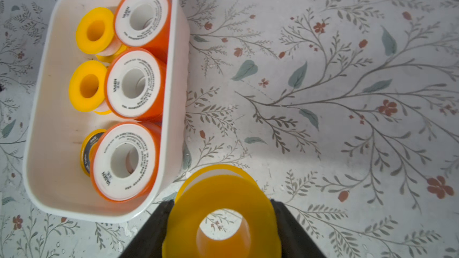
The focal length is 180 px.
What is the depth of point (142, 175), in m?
0.17
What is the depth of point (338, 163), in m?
0.18
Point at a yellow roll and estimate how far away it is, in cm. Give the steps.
Position in the image: (248, 253)
Opposite edges: (168, 219), (275, 219)
Size in pixels = 275 − 168 = 107 px
Actual size ≈ 4.9 cm
Depth = focal length × actual size ÷ size in pixels = 180 × 4.9 ÷ 107 = 8.2 cm
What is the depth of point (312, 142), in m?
0.19
